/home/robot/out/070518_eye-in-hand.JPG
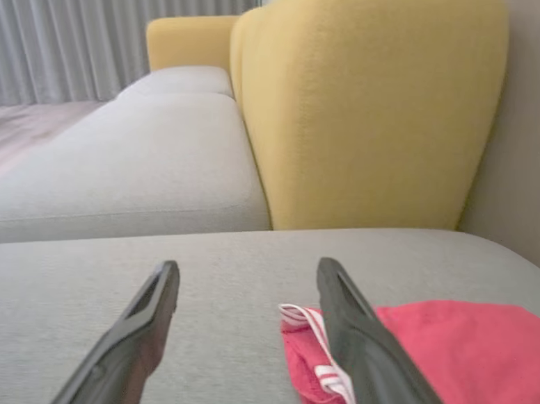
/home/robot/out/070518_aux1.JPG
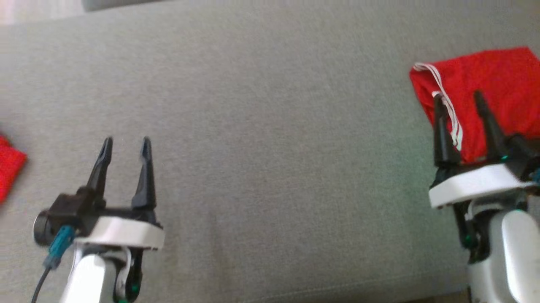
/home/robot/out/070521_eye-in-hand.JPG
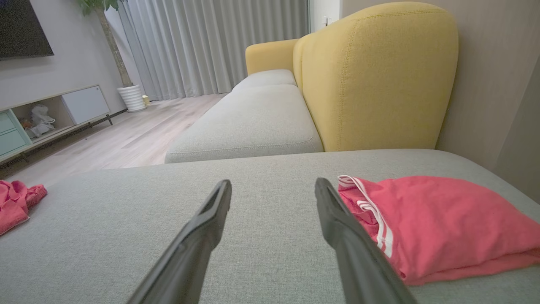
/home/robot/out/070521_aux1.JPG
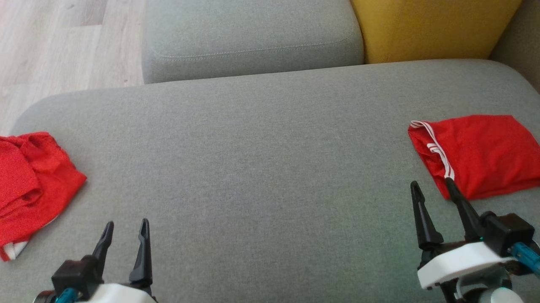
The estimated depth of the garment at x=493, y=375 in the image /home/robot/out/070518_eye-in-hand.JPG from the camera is 21 centimetres.
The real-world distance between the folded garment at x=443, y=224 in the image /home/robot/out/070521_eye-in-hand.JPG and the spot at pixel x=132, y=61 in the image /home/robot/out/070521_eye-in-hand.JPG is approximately 460 centimetres.
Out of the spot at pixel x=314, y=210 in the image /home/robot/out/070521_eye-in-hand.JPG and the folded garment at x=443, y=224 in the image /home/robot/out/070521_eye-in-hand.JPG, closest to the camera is the folded garment at x=443, y=224 in the image /home/robot/out/070521_eye-in-hand.JPG.
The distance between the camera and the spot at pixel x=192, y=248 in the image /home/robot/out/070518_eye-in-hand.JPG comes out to 39 centimetres.
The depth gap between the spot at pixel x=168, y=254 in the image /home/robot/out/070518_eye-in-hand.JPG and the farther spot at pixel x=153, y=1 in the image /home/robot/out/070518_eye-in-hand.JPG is 289 centimetres.
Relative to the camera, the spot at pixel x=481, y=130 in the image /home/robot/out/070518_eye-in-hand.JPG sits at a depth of 53 centimetres.
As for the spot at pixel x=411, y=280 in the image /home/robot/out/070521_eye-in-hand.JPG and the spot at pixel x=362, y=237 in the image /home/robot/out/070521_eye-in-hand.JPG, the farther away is the spot at pixel x=411, y=280 in the image /home/robot/out/070521_eye-in-hand.JPG.
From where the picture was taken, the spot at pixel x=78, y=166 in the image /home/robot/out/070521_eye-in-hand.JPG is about 156 centimetres away.
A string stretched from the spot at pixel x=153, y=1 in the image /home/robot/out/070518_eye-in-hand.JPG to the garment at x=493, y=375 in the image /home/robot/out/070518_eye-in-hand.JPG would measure 383 centimetres.
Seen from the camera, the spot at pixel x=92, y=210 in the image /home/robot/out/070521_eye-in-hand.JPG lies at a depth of 38 centimetres.
